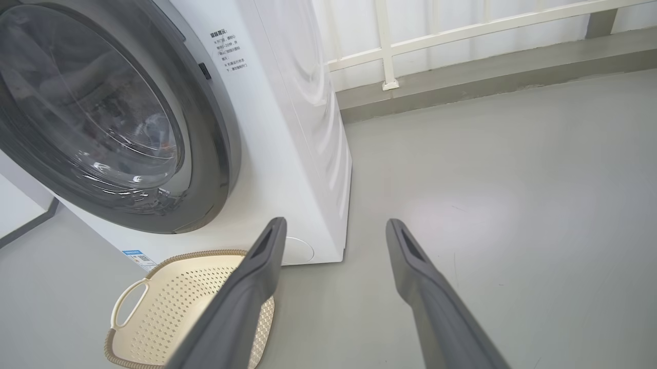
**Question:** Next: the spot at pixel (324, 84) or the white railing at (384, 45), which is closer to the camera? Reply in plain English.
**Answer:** It looks like the spot at pixel (324, 84) is nearer.

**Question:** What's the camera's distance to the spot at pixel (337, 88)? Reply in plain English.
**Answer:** About 45 inches.

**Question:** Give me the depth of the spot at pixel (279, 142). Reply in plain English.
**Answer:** The spot at pixel (279, 142) sits about 14 inches away.

